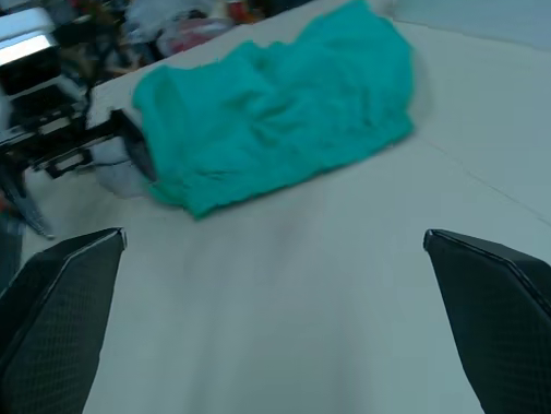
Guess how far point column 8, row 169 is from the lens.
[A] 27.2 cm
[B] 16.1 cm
[A] 27.2 cm
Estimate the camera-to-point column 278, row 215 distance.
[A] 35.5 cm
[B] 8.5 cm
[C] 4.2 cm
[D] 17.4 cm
[A] 35.5 cm
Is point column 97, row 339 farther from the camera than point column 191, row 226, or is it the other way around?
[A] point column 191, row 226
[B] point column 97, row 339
[A] point column 191, row 226
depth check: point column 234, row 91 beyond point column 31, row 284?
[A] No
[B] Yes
[B] Yes
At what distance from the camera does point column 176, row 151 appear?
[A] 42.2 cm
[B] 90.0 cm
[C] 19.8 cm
[A] 42.2 cm
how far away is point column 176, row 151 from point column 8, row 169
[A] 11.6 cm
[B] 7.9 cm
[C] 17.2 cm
[C] 17.2 cm
